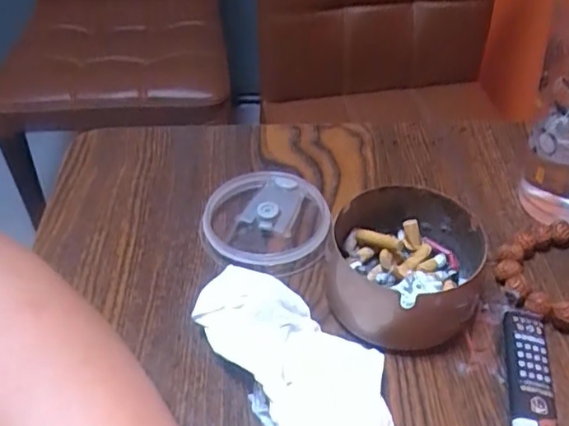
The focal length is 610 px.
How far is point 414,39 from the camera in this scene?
3.475ft

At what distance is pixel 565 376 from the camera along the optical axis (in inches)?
12.59

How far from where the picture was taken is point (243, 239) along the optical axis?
0.39m

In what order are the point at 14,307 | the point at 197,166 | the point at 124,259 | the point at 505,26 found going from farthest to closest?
the point at 505,26 > the point at 197,166 > the point at 124,259 > the point at 14,307

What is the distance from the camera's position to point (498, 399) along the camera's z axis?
0.31m

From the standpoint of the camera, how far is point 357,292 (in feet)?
1.07

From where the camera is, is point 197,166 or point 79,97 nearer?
point 197,166

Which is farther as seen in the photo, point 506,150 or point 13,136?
point 13,136

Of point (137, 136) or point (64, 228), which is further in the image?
point (137, 136)

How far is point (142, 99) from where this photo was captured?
1113mm

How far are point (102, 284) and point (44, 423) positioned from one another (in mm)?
145

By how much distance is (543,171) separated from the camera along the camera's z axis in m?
0.38

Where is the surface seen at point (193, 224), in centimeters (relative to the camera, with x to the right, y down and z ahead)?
(-6.0, 0.7, 40.2)

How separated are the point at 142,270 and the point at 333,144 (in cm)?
18.6

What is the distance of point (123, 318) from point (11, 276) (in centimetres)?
8.9

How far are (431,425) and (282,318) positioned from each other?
0.09m

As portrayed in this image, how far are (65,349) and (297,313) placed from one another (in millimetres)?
127

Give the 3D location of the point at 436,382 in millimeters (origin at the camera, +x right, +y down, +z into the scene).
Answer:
(80, 90, 318)

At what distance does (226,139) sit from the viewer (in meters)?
0.47

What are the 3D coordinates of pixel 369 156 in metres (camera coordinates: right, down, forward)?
(0.064, -0.042, 0.453)

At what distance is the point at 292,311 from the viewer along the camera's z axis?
1.095ft

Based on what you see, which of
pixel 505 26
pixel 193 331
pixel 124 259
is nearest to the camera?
pixel 193 331
